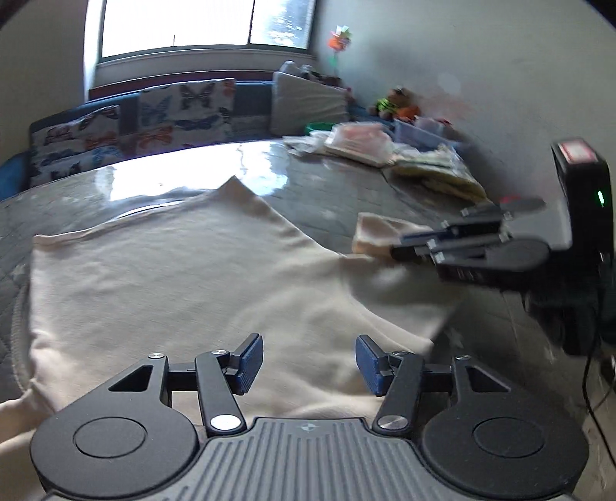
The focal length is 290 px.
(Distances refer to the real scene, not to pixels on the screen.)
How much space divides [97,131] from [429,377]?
182.3 centimetres

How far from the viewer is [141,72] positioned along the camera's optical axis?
1573mm

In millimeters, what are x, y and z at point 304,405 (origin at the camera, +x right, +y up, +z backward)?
(-3, -77, -152)

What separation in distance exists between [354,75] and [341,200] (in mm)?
2268

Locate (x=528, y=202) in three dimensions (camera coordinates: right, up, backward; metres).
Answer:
(0.193, 0.060, -0.194)

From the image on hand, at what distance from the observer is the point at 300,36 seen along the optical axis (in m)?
2.170

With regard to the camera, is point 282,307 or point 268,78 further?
point 268,78

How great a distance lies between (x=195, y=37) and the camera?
5.682 ft

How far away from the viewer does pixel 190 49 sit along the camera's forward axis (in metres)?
1.692

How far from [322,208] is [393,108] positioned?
6.000ft

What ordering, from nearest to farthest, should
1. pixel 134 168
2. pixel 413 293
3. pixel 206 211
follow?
pixel 413 293 → pixel 206 211 → pixel 134 168

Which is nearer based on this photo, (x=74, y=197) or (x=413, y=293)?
(x=413, y=293)

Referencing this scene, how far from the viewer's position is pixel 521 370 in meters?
0.187

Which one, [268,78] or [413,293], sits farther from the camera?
[268,78]

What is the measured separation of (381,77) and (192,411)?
2349mm

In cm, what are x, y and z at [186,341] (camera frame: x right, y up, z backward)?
(-8.4, -4.8, -17.9)

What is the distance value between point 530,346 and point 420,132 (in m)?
1.524

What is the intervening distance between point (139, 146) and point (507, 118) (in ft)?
6.918

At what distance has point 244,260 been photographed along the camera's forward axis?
25.3 centimetres

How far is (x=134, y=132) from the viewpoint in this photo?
1320mm

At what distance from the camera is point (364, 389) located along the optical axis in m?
0.163

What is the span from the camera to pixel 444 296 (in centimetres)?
23.7

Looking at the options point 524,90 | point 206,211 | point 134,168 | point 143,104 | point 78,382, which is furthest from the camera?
point 143,104
